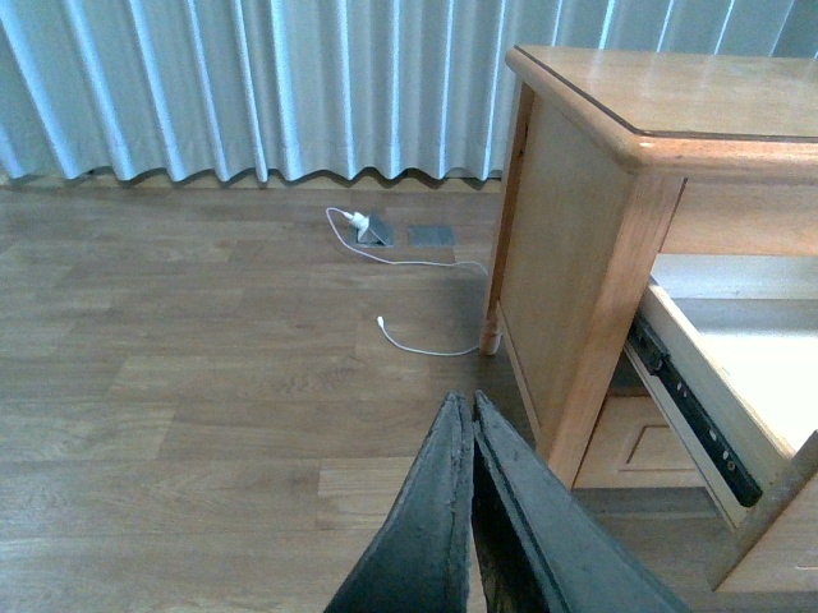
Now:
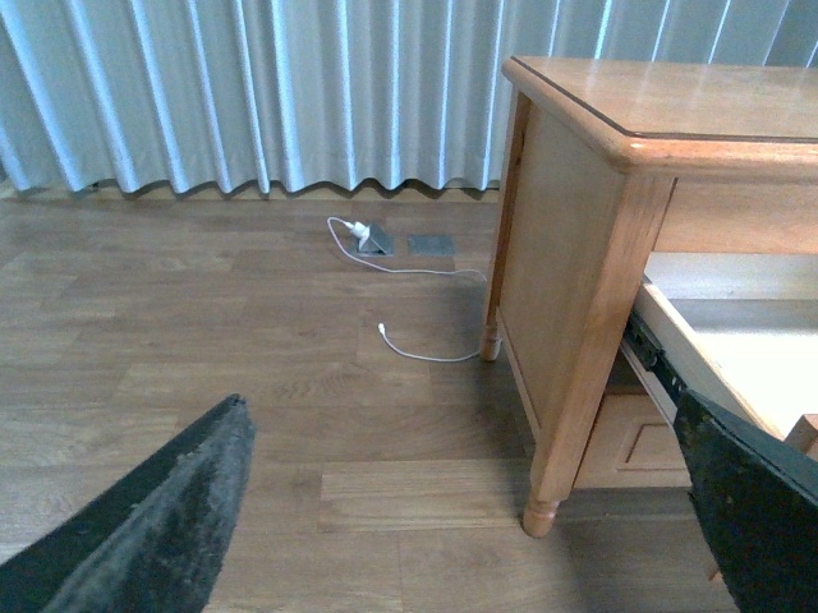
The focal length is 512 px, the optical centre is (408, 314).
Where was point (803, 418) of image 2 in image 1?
[815, 434]
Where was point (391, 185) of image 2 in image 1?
[391, 175]
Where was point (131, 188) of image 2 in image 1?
[126, 176]
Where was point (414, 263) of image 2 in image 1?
[414, 255]
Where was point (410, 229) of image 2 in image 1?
[410, 219]
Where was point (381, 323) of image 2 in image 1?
[380, 316]
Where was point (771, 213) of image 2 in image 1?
[782, 215]
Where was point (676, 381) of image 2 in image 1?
[682, 386]
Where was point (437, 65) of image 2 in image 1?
[438, 52]
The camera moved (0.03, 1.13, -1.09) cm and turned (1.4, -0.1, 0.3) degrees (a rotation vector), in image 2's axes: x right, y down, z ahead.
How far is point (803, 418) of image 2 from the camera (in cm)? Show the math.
Same point in image 1: (815, 434)
Lens distortion: small
Without the rotation = (815, 434) rotated by (-1.4, 0.1, -0.3) degrees = (820, 445)
Parallax in y = 445 - 418 = 27 px
Pixels from centre = 445 - 314 = 131 px
Depth = (focal length * move down - pixels from centre * move ahead) / parallax = (512 * 1.13 - 131 * (-1.09)) / 27 = (578.56 - (-142.79)) / 27 = 721.35 / 27 = 26.7 cm
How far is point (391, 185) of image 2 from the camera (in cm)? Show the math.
Same point in image 1: (391, 175)
Lens distortion: small
Without the rotation = (391, 175) rotated by (-1.4, 0.1, -0.3) degrees = (391, 188)
Parallax in y = 188 - 185 = 3 px, too small to triangulate
Estimated depth: about 160.6 cm
